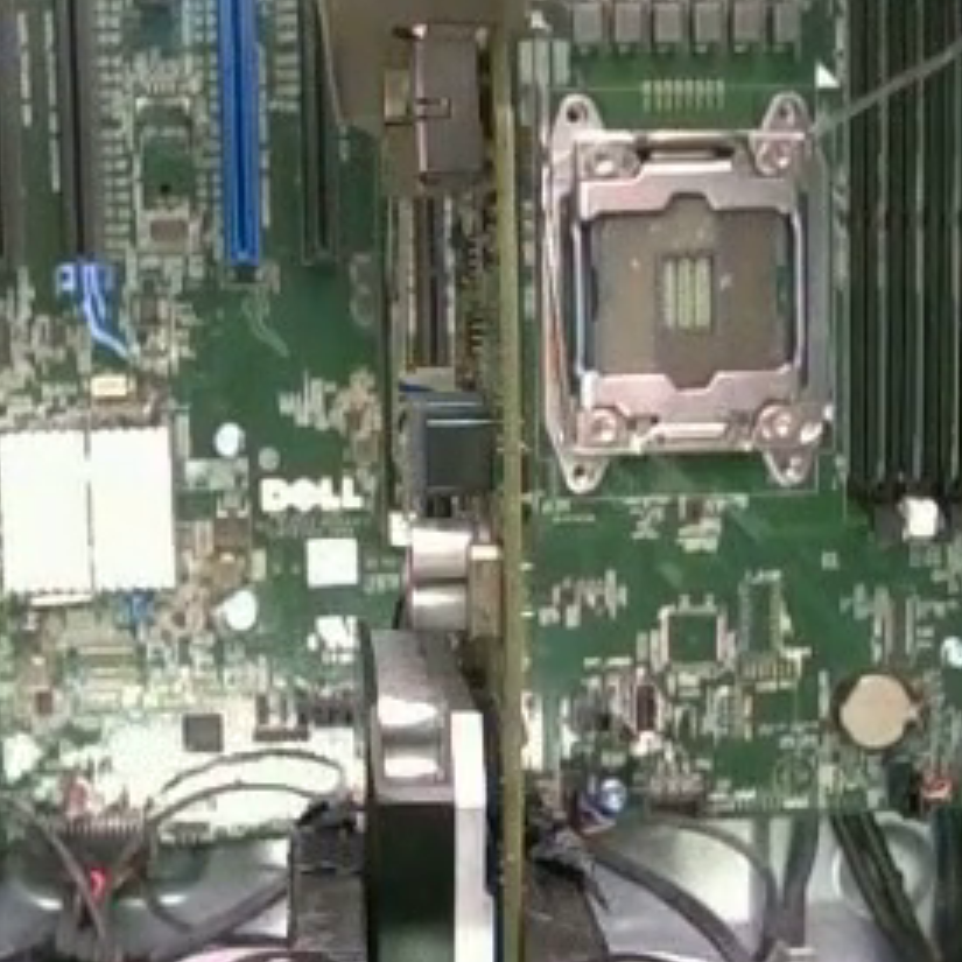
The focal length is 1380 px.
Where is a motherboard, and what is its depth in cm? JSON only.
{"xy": [173, 397], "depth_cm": 36.1}
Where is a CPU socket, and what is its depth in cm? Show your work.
Location: (687, 239)
Edges: (682, 132), (688, 454)
Span in the image = √((688 - 682)² + (454 - 132)²) = 322 px
Actual span ≈ 8.4 cm
Distance from the camera = focal length × actual span / span in the image = 1380 × 8.4 / 322 = 36.0 cm
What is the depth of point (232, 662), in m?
0.367
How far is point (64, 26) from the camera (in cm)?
34.5
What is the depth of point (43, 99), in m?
0.353
